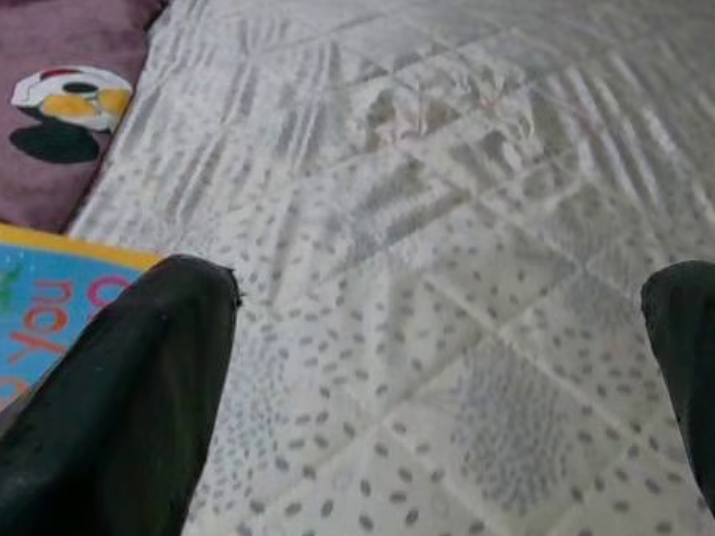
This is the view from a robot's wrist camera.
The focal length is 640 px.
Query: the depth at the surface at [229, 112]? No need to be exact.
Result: approx. 0.54 metres
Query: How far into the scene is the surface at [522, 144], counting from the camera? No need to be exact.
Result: approx. 0.54 metres
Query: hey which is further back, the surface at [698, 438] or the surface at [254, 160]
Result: the surface at [254, 160]
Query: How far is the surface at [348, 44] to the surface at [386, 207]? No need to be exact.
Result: approx. 0.26 metres
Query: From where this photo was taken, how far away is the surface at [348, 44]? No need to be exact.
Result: approx. 0.65 metres
